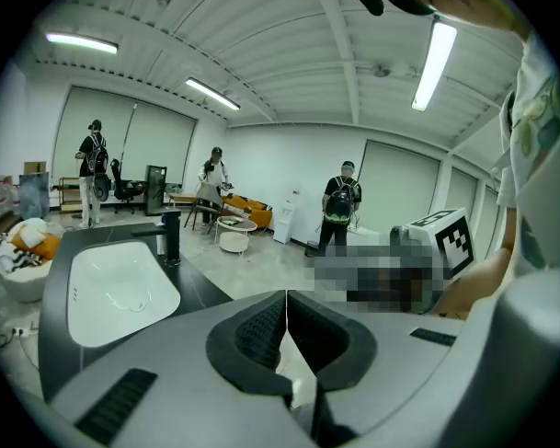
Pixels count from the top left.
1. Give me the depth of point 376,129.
83.6 inches
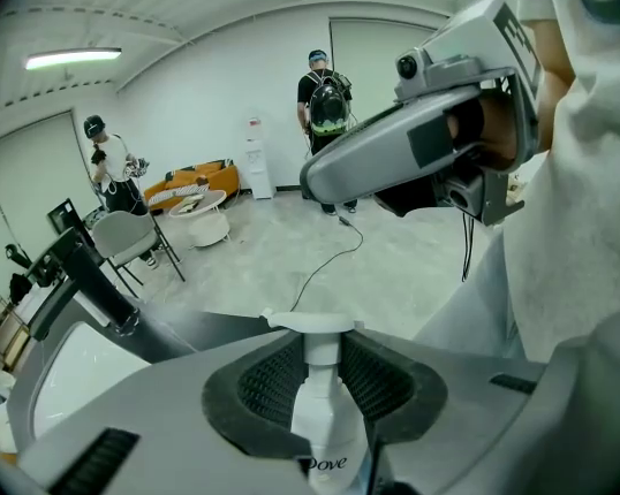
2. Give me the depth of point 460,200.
4.2 inches
